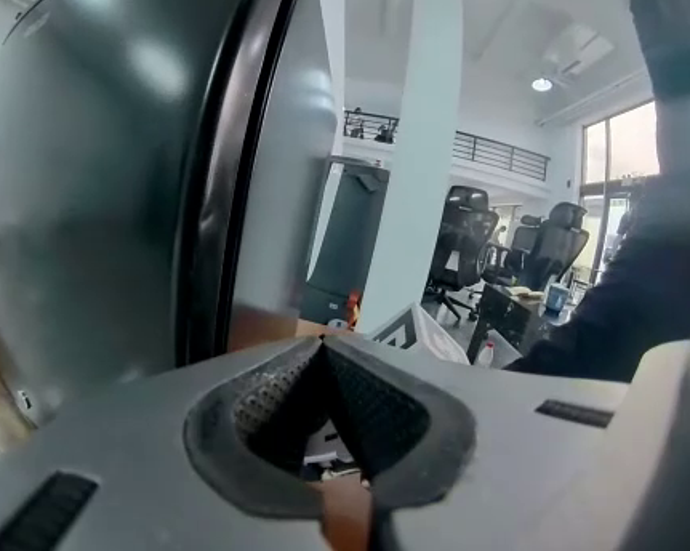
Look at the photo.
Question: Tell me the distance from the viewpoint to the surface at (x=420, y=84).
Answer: 74.0 centimetres

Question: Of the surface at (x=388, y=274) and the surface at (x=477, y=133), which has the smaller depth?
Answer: The surface at (x=388, y=274)

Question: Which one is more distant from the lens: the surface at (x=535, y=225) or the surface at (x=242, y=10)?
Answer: The surface at (x=535, y=225)

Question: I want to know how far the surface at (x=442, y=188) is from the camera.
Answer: 84.6 centimetres

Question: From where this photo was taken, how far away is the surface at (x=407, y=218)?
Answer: 88.5 centimetres

